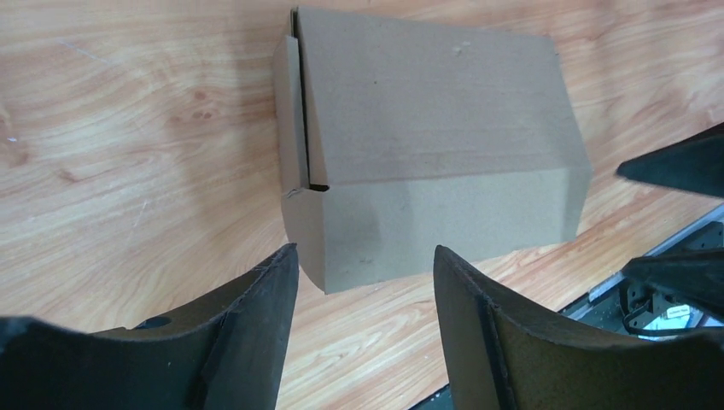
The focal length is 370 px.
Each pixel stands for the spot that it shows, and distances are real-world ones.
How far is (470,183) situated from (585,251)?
260 mm

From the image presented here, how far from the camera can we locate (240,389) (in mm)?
81

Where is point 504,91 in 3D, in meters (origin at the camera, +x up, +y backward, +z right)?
(0.068, -0.213, 0.079)

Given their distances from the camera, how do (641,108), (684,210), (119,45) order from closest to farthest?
(119,45), (641,108), (684,210)

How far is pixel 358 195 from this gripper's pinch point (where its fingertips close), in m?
0.028

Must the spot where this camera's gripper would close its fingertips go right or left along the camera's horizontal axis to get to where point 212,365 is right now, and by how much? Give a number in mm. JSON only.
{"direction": "left", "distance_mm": 27}

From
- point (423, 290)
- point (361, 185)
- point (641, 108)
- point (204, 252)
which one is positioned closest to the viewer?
point (361, 185)

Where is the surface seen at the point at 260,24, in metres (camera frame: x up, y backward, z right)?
(0.107, -0.213, -0.063)

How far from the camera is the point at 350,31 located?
182mm

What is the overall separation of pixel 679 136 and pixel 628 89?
11.3cm

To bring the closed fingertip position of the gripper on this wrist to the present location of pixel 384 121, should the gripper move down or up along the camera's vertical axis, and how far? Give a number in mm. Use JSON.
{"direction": "up", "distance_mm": 59}

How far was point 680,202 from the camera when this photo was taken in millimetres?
438

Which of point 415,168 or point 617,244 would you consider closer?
point 415,168

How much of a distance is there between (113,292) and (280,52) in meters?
0.160

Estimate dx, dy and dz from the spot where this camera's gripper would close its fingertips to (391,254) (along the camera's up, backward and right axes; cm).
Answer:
(-0.5, -2.9, 1.2)

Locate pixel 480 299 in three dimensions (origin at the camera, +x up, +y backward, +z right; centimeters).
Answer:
(-2.2, -9.1, 2.8)

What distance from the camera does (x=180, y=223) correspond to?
21.2 centimetres

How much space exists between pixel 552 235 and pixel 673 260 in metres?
0.060

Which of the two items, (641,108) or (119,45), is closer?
(119,45)

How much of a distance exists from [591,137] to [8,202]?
431 millimetres

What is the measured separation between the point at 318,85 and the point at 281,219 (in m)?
0.099

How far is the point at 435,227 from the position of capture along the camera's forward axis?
18.6 centimetres

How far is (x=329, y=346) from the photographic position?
0.878 feet

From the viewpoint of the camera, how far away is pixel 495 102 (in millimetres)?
209

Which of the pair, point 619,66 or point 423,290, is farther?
point 619,66

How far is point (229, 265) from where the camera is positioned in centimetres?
22.8

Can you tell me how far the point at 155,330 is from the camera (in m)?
0.064
